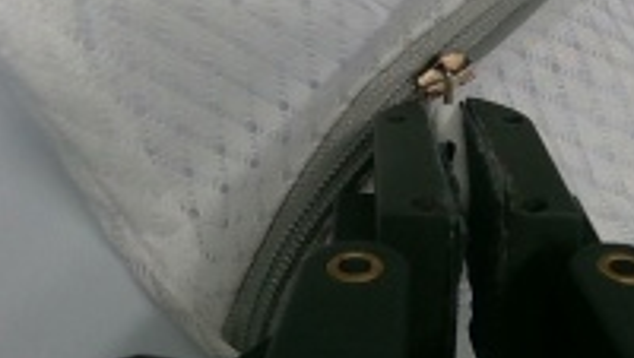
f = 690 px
Question: Range to point column 572, row 226, in centimeters?
Answer: 7.4 cm

Question: Range to point column 296, row 159, in centimeters?
Answer: 11.1 cm

Question: Range to point column 622, row 71, in centimeters?
Answer: 15.5 cm

Question: Range to point column 524, row 147, in centimeters?
Answer: 8.9 cm

